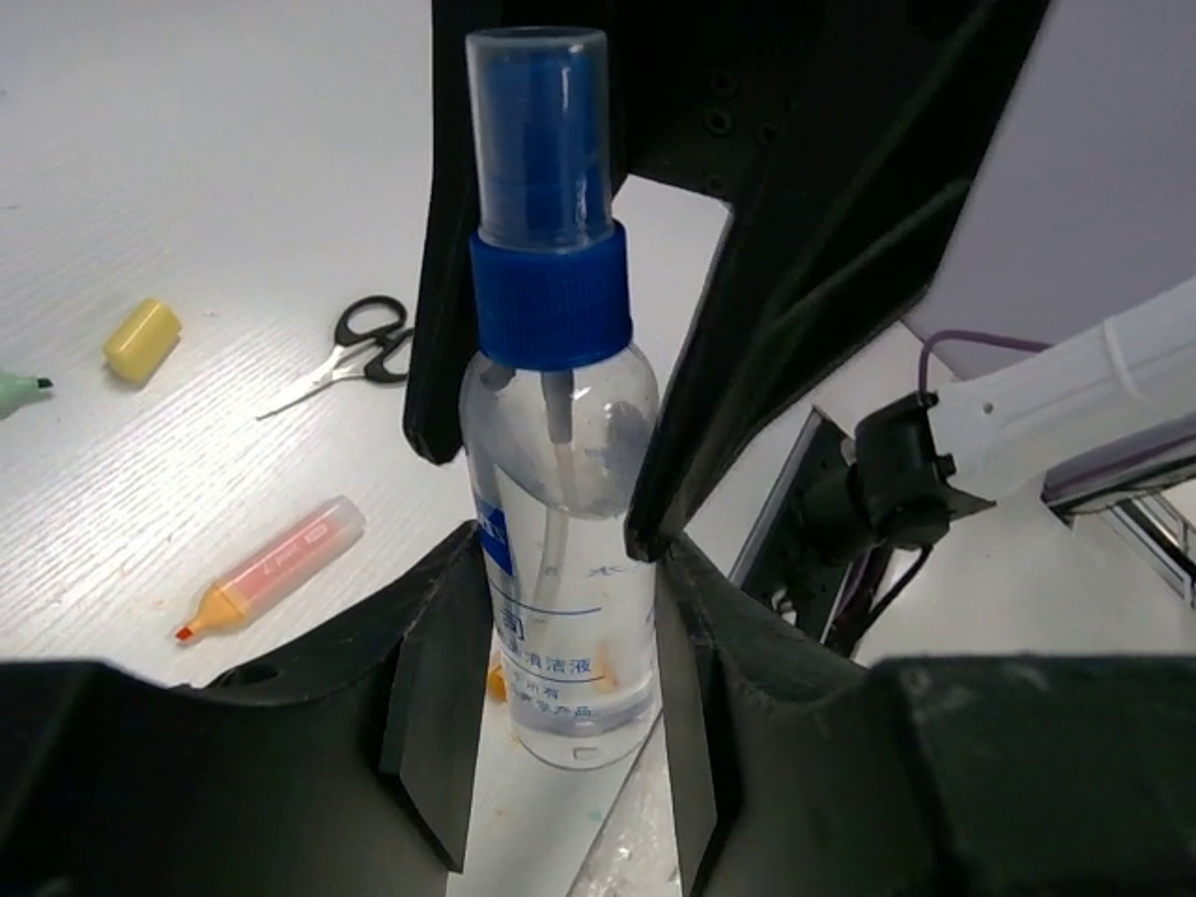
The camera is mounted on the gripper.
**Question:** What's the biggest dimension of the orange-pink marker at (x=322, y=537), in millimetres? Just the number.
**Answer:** 104

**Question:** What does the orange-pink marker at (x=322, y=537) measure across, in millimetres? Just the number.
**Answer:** 25

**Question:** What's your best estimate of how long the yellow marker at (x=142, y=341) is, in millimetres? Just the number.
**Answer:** 42

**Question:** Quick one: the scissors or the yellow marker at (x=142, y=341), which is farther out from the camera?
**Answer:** scissors

